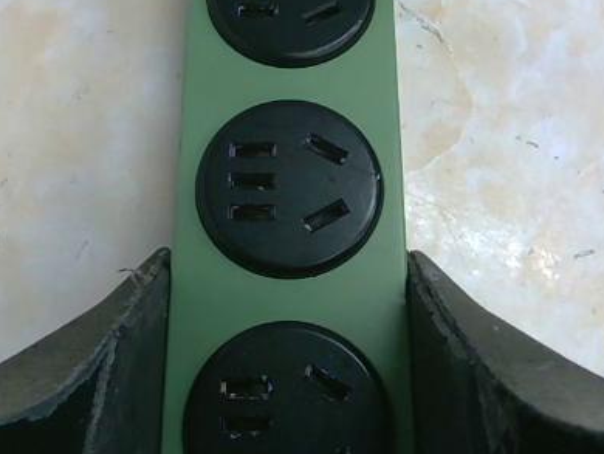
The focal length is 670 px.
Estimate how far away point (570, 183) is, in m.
0.179
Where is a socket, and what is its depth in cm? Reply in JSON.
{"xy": [287, 406], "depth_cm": 11.5}
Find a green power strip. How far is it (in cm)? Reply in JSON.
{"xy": [228, 298], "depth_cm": 12.4}
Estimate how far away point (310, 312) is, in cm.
12.4
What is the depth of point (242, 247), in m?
0.125
